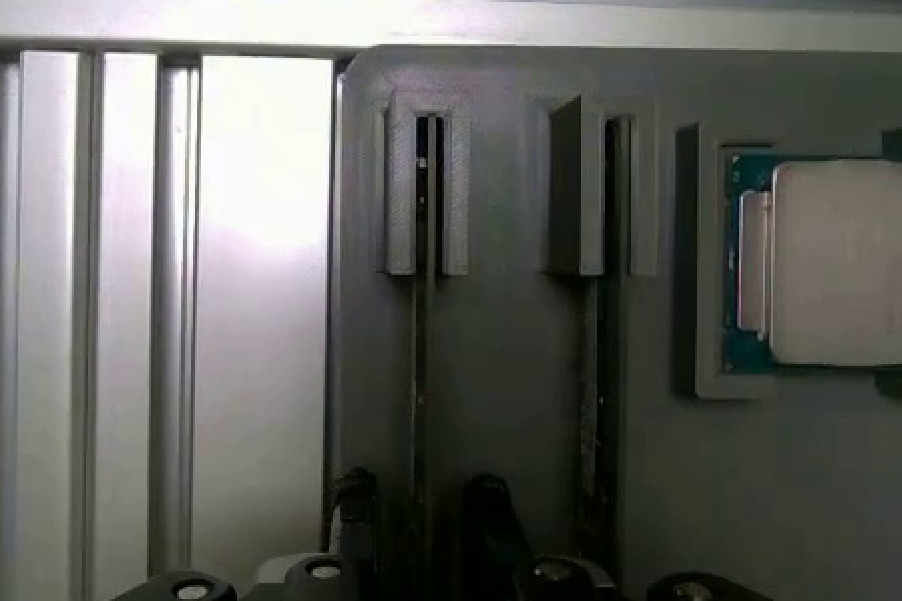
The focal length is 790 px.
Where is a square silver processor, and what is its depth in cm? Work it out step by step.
Position in the image: (858, 246)
Edge pixels: (854, 159), (854, 364)
Apparent size = 364 − 159 = 205 px
Actual size ≈ 4.2 cm
Distance = focal length × actual size / apparent size = 790 × 4.2 / 205 = 16.2 cm
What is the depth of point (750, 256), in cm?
15.9
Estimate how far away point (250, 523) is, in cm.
17.6
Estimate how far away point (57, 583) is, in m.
0.177
